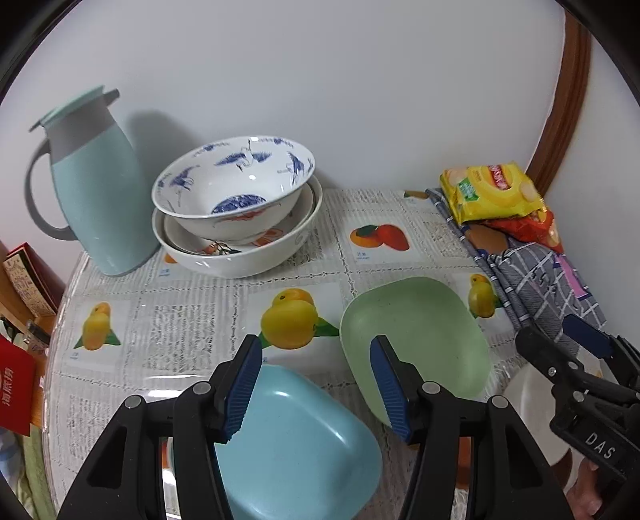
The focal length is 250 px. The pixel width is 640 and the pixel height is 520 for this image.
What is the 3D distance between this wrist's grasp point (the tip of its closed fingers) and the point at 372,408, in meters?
0.093

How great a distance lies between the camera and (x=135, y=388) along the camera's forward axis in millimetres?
178

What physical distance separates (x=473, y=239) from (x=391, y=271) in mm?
167

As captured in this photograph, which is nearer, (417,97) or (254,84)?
(254,84)

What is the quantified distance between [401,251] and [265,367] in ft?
0.740

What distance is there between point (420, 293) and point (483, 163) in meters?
0.388

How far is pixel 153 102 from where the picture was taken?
0.216 meters

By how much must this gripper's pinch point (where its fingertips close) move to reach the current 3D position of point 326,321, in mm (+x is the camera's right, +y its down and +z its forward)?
(11, 7, 110)

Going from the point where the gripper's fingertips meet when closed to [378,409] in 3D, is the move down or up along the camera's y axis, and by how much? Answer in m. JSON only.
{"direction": "down", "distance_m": 0.073}

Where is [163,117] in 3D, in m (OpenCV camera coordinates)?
(-0.213, -0.226, 0.240)

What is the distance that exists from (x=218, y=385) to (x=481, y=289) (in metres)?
0.323

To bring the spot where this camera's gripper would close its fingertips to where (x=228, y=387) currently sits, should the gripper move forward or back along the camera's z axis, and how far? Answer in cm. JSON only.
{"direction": "back", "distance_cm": 5.5}

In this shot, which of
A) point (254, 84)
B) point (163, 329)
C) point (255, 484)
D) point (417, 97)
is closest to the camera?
point (255, 484)

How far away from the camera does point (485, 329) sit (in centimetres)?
24.7

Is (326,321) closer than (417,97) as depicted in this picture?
Yes

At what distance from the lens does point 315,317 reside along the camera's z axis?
0.241 m

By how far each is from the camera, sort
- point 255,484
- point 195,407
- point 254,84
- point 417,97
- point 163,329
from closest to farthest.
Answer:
point 195,407, point 255,484, point 163,329, point 254,84, point 417,97

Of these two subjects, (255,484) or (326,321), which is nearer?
(255,484)

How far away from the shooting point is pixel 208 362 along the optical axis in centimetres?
20.6

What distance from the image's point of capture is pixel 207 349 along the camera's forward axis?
21.4 cm

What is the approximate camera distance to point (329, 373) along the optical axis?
0.211 m

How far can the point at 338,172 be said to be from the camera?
1.242 ft

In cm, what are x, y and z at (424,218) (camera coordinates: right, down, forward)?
(17.4, -9.7, 36.1)

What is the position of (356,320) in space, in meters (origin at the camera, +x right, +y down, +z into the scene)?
(0.039, 0.040, 0.233)

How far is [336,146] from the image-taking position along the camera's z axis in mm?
342

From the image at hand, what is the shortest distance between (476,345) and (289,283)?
21.3 centimetres

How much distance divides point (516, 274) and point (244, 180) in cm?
38.6
